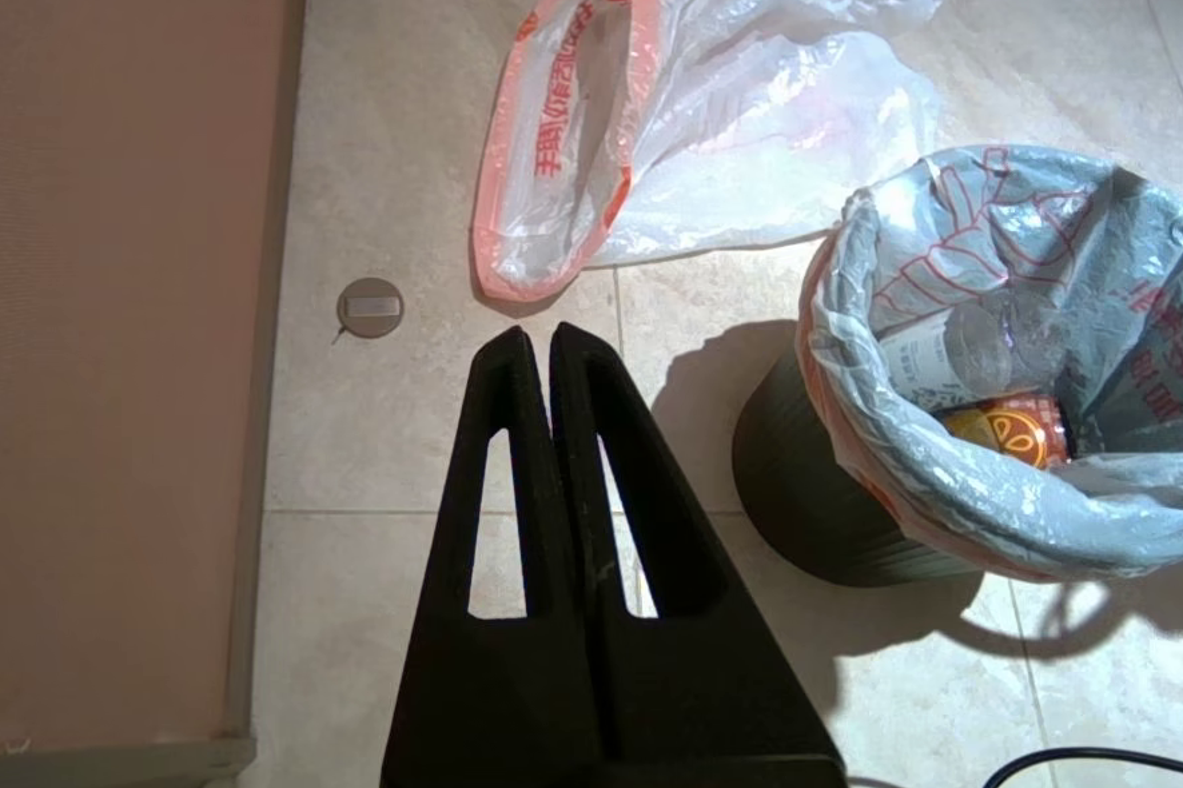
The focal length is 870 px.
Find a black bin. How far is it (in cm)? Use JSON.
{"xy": [797, 492], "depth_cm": 62.3}
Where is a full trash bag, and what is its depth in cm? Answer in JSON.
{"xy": [1024, 492], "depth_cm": 42.7}
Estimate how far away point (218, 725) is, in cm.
56.2
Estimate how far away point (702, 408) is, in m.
0.761
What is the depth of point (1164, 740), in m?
0.678
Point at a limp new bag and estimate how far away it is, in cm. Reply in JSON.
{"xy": [745, 102], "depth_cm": 84.1}
